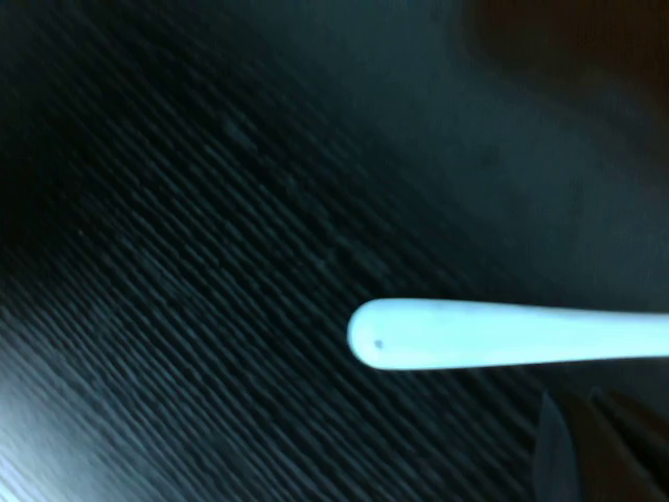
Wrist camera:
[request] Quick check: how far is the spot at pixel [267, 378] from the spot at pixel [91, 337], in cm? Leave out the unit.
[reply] 6.3
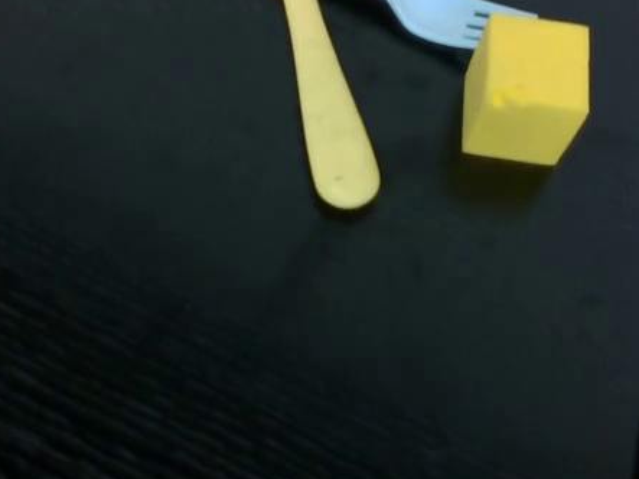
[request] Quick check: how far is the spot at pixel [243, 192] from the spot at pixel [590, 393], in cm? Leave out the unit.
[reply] 13.5
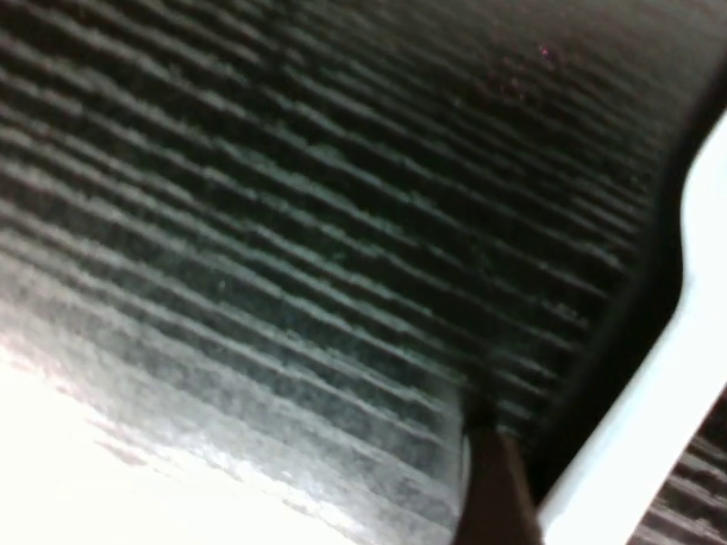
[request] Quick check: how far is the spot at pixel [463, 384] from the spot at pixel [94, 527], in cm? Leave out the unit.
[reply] 7.1
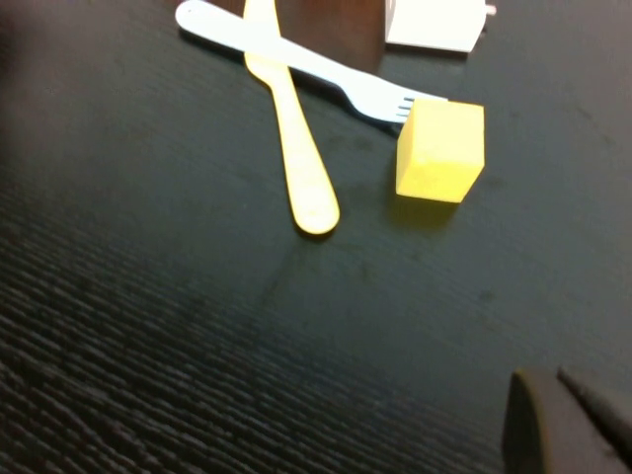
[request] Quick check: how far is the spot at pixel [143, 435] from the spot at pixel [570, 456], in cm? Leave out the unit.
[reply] 20.6
